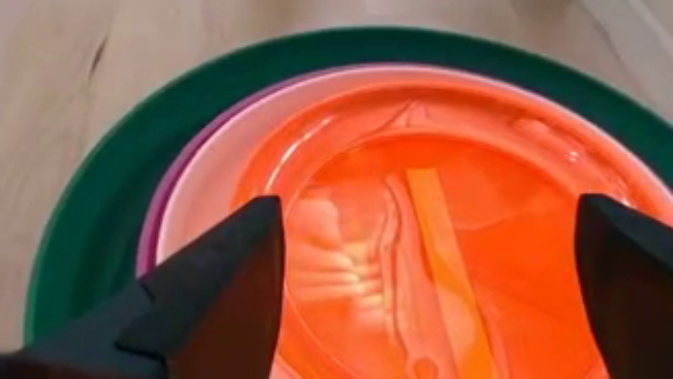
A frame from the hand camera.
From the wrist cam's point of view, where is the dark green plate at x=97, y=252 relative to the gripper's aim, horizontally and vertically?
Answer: 0.095 m left and 0.054 m down, then it's aligned.
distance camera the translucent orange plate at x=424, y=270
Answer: Around 0.236 m.
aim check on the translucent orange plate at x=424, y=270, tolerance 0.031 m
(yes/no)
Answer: no
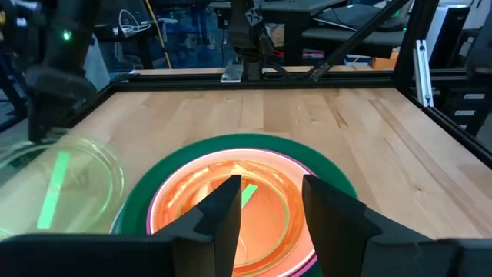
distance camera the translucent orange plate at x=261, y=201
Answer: Around 0.279 m.
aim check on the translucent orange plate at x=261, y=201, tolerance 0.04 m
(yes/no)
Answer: no
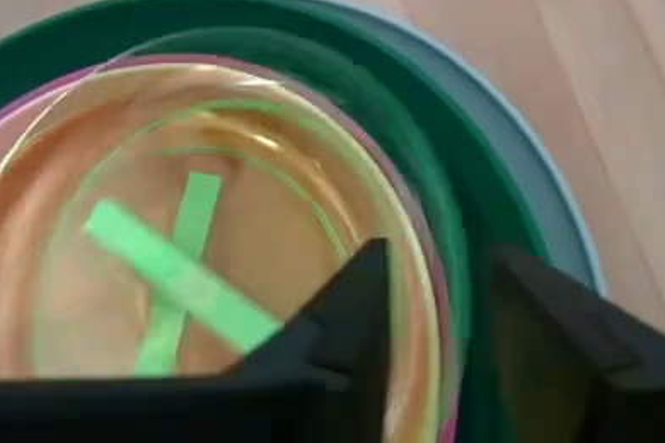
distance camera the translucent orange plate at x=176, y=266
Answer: Around 0.173 m.
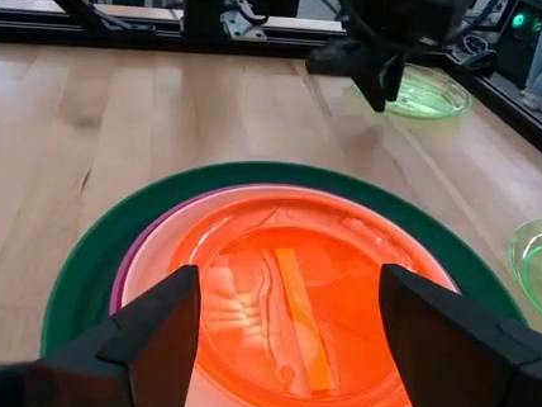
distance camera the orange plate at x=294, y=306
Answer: Around 0.239 m.
